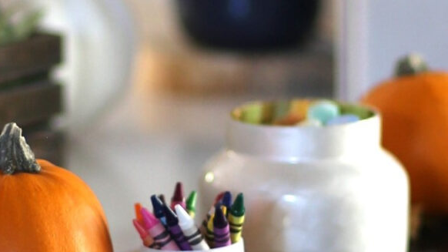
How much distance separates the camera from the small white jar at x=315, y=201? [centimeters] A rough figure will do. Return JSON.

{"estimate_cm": 114}

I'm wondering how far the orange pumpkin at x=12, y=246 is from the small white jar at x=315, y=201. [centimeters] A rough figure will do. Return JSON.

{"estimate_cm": 23}

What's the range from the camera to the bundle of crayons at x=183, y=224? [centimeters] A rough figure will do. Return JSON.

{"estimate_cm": 102}

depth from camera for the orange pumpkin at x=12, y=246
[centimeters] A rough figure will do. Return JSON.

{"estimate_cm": 100}

